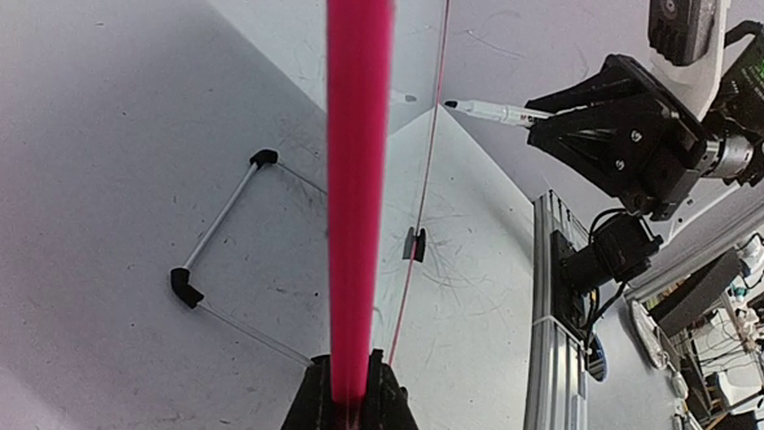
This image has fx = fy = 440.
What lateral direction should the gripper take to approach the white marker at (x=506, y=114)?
Right.

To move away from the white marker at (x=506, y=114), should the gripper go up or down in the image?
Down.

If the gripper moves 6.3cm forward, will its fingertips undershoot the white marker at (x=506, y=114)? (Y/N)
Y.

